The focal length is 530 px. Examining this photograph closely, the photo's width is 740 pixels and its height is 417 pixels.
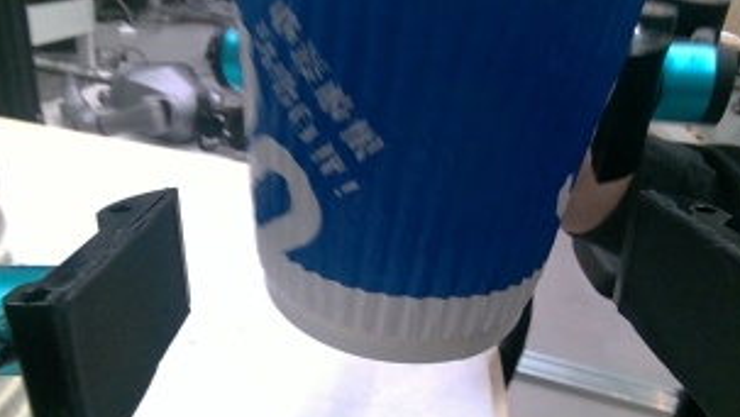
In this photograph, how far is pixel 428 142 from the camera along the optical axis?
0.252 ft

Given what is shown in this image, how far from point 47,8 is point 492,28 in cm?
260.0

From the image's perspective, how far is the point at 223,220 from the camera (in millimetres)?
478

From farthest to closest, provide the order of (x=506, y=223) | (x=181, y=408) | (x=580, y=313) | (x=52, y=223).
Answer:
(x=580, y=313) > (x=52, y=223) > (x=181, y=408) > (x=506, y=223)

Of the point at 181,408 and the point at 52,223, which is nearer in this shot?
the point at 181,408

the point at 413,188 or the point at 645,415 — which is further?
the point at 645,415

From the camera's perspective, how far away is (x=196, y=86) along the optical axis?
199.4 centimetres

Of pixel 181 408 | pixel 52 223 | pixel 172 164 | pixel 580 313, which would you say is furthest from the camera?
pixel 580 313

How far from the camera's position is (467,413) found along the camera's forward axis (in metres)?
0.327

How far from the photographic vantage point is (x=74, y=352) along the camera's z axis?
0.217ft

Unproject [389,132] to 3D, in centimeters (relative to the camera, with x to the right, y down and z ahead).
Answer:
(0.3, -1.1, 7.7)

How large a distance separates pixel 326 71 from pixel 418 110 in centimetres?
1.4

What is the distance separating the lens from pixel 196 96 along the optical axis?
6.366 feet

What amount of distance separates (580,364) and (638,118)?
4.671 feet

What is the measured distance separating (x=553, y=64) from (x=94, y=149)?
0.590 meters

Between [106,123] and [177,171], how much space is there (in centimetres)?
152.0

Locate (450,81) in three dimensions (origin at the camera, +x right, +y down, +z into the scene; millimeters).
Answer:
(11, -17, 72)

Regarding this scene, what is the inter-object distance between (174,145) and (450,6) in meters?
2.009

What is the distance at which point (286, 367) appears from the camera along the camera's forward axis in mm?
336

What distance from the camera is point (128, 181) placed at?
1.687 feet

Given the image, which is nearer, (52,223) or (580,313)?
(52,223)

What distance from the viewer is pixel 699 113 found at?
0.103 metres

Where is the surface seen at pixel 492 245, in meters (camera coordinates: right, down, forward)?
(0.020, 0.006, 0.089)
